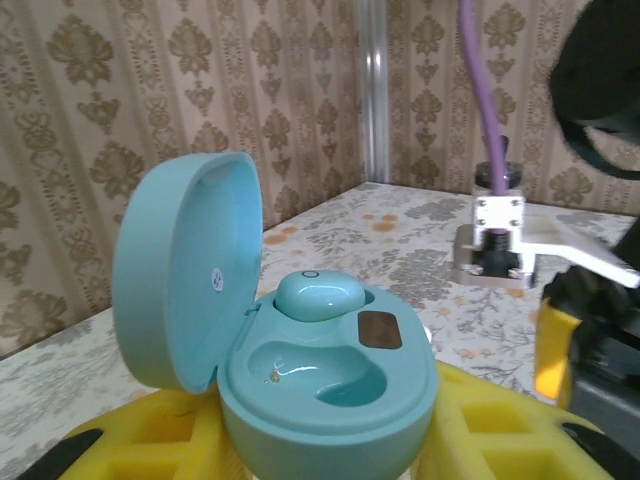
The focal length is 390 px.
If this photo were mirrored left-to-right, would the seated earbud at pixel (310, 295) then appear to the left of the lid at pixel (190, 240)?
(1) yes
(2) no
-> (1)
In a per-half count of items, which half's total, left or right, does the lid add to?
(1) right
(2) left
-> (2)
